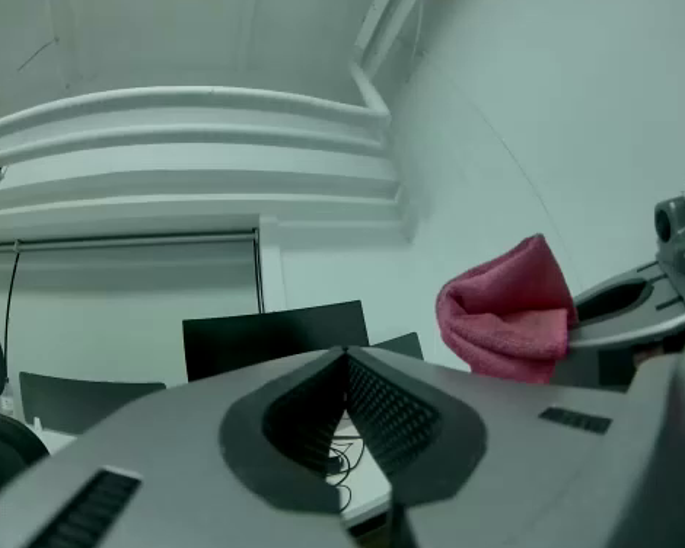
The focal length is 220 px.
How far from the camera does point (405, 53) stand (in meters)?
1.154

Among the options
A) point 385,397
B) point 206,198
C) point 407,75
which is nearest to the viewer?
point 385,397

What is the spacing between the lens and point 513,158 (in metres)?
0.782

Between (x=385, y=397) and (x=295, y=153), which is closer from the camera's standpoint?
(x=385, y=397)

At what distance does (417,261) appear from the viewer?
4.688 feet

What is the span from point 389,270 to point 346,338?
2.169 feet

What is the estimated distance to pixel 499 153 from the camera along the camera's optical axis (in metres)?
0.837

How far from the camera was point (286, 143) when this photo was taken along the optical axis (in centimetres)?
90.3

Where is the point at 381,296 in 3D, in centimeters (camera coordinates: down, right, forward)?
(13.1, 21.9, 125.4)

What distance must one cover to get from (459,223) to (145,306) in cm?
177.3

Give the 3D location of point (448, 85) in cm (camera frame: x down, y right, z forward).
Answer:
(-112.0, 66.0, 96.1)

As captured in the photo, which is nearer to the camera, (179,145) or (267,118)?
(179,145)

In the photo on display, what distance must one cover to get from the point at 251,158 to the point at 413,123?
112.5 cm

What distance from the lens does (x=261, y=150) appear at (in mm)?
1079

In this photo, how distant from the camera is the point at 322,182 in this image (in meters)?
1.254

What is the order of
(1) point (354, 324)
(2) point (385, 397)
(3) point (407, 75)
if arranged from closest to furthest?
1. (2) point (385, 397)
2. (1) point (354, 324)
3. (3) point (407, 75)

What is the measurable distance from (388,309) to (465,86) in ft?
4.493

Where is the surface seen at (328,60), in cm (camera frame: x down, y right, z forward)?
(-179.7, -11.3, 133.7)

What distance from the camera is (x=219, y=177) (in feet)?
3.341

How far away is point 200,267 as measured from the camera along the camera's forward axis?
1103 mm

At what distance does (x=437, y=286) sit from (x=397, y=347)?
1.520 ft

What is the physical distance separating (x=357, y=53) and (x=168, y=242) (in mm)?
2001

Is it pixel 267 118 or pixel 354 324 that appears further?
pixel 267 118
